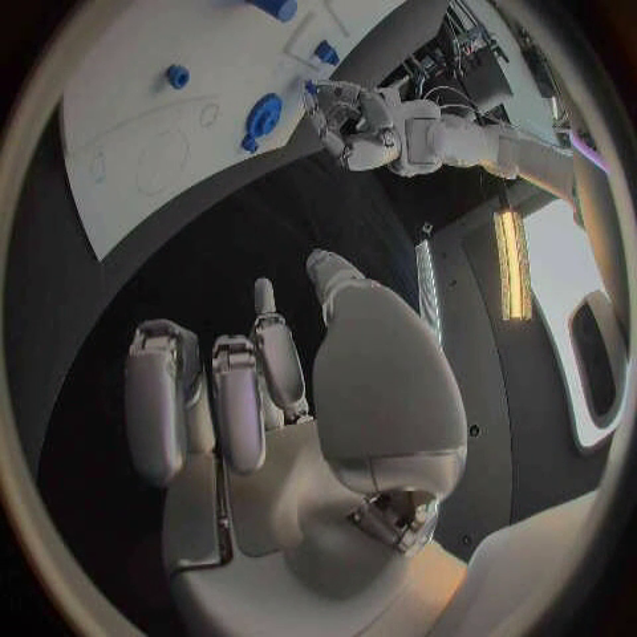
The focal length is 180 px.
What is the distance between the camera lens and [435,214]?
7.720 feet

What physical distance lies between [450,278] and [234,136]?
2.584 m

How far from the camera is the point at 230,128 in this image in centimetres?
16.4

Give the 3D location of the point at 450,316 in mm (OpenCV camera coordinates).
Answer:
(1554, -6, 1708)

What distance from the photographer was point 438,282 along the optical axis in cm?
205.4

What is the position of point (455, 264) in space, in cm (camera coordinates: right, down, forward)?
(191.0, -57.0, 194.6)

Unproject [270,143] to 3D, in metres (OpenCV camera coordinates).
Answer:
(-0.090, -0.279, 0.288)

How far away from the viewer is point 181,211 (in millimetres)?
217

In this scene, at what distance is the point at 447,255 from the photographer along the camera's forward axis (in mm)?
2123

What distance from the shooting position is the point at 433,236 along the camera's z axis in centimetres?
251.3

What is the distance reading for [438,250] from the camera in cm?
230.5

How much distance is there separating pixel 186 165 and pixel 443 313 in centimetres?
234.7

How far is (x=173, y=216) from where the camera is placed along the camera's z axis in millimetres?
205

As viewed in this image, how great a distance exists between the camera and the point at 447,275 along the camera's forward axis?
1.986m

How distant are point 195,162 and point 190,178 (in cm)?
2.1
